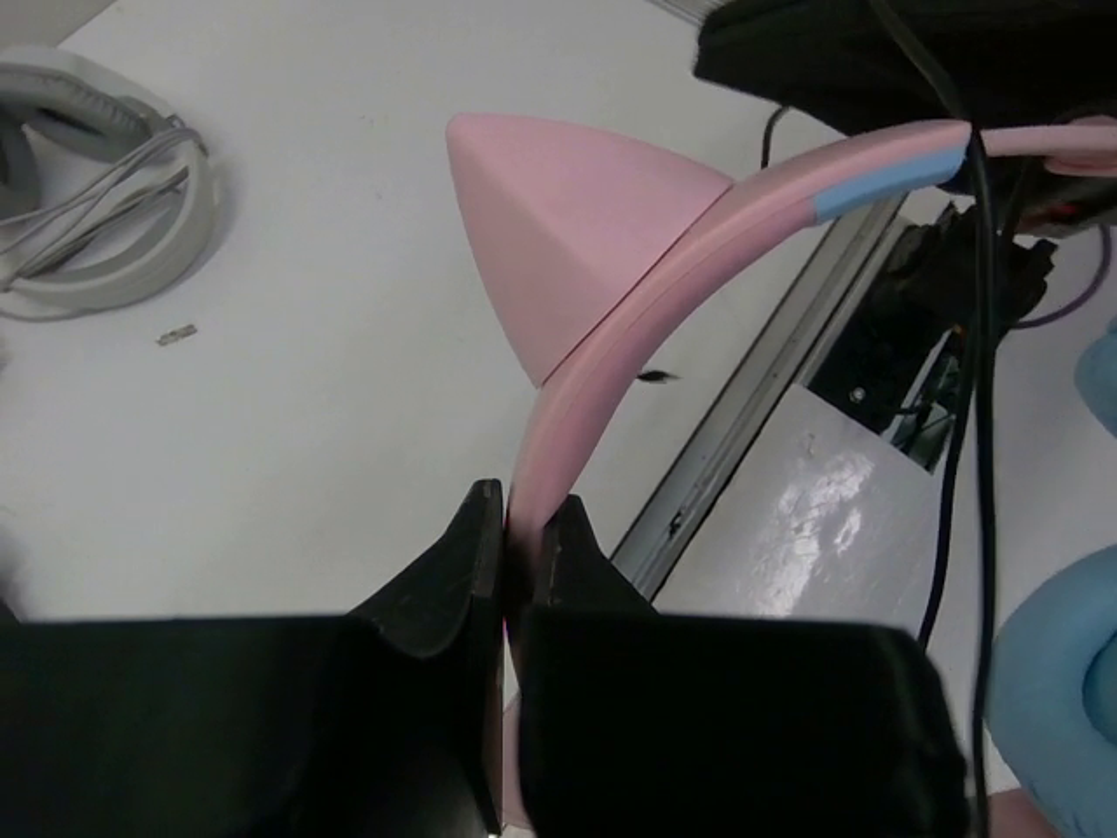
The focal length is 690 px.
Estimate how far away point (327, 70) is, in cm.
64.7
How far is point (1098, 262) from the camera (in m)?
0.612
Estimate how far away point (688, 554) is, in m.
0.509
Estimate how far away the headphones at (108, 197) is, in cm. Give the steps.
Actual size ≈ 18.8 cm
Endpoints: (108, 70), (108, 308)
Size in the image = 308 - 70 = 238 px
Distance = focal length · actual size / size in the image = 690 · 18.8 / 238 = 54.5 cm
